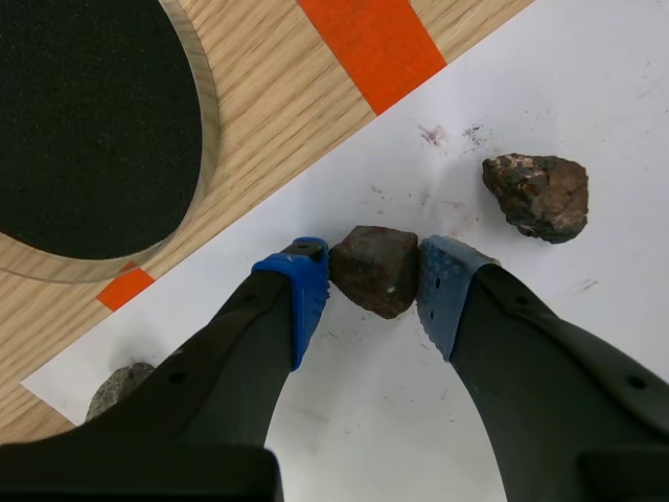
Point to the white paper, then give the depth in inches. <585, 85>, 3.8 in
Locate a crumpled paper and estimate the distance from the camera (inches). No crumpled paper in view, so I can't say.
Does point <75, 384> appear closer to the camera than point <547, 298> in this picture? Write 1 for yes and 0 for no. 0
Where in the image do you see a reddish-brown mineral, and how far from the camera (in inches)? <535, 195>, 3.5 in
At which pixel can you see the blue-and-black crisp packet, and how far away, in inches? I can't see the blue-and-black crisp packet here.
What is the true 3D distance from point <359, 184> to point <528, 118>? 1.8 in
I'd like to know the distance between point <104, 341> and the black disc @ <95, 116>. 2.9 in
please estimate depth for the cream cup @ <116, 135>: I can't tell, because I don't see any cream cup.
